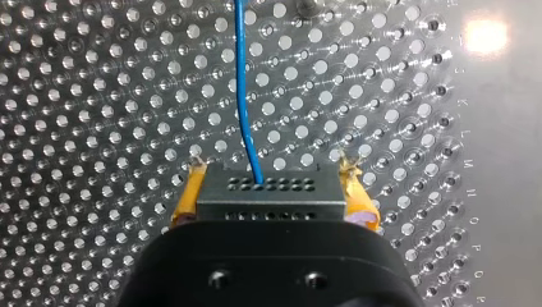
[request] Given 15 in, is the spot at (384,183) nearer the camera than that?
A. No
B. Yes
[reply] B
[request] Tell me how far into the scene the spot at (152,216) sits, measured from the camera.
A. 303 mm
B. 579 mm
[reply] A
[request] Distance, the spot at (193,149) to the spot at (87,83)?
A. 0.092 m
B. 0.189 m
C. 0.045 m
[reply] A
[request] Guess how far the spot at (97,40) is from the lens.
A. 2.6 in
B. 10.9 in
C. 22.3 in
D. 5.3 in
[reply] B
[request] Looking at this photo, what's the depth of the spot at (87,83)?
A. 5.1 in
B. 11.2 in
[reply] B
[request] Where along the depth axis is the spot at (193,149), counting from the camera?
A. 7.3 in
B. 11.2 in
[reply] B
